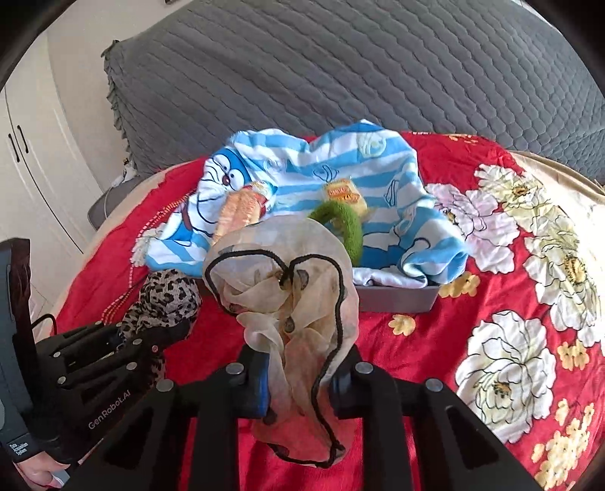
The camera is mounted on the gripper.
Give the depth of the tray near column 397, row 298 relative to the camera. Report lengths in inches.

6.2 in

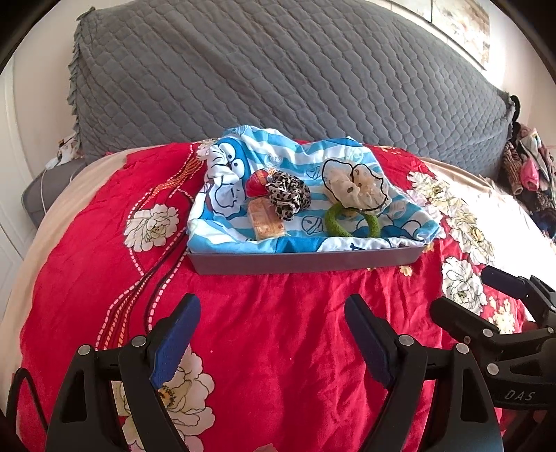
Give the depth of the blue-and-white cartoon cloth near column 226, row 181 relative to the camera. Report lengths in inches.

11.2 in

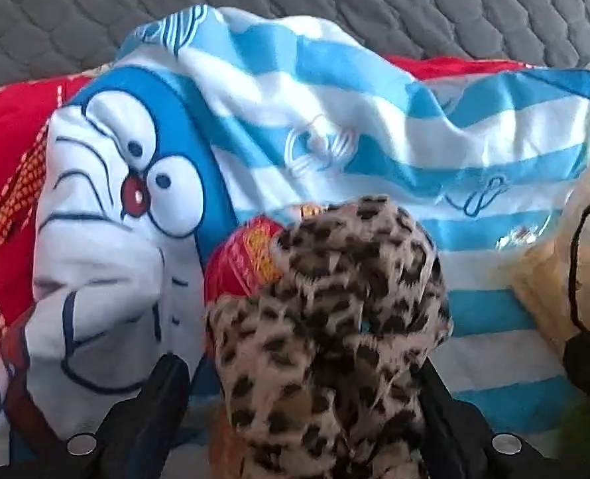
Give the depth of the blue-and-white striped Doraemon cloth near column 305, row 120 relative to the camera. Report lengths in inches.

6.5 in

